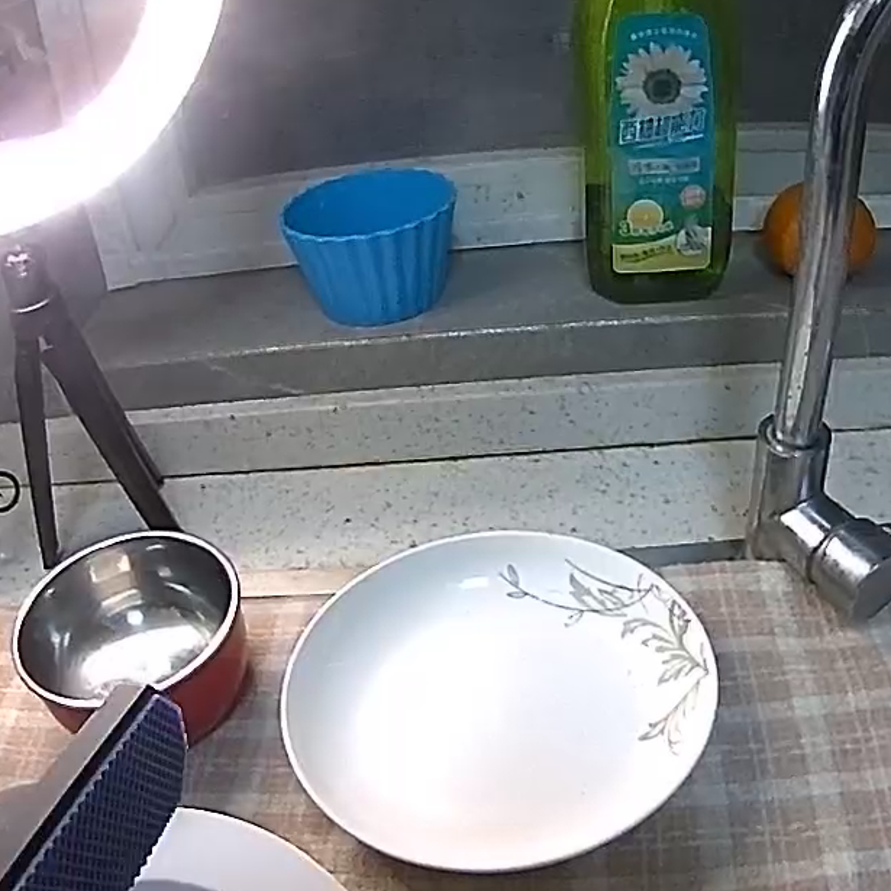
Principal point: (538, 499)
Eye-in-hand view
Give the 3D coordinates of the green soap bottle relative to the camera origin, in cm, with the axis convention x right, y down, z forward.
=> 6.0, -20.7, 44.9
